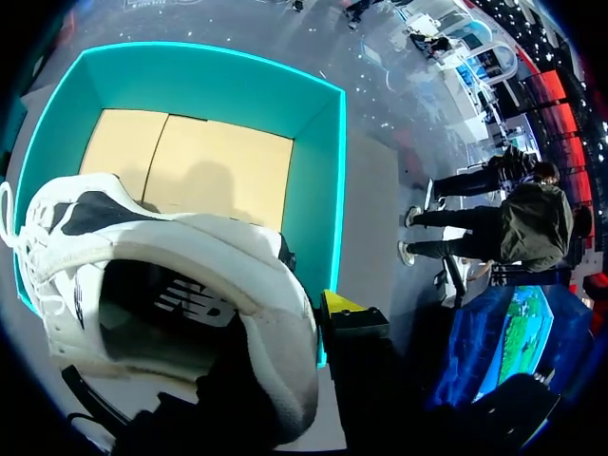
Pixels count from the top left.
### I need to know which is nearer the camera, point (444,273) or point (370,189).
point (370,189)

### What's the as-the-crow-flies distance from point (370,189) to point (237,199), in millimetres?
approx. 266mm

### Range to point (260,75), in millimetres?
approx. 179mm

